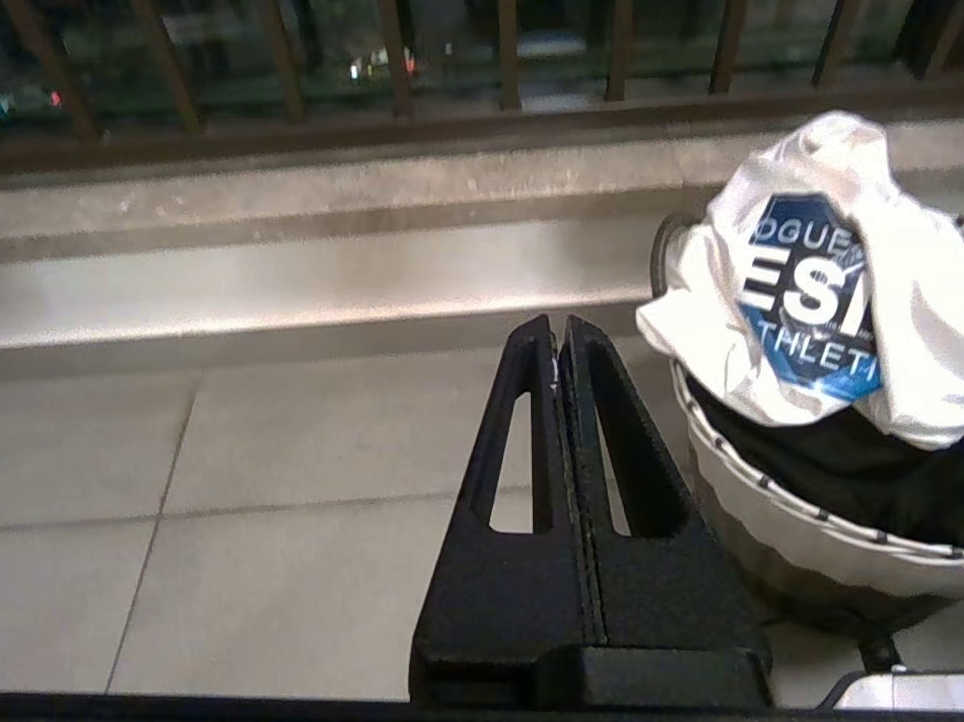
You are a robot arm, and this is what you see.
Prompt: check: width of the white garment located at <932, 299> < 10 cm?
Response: nope

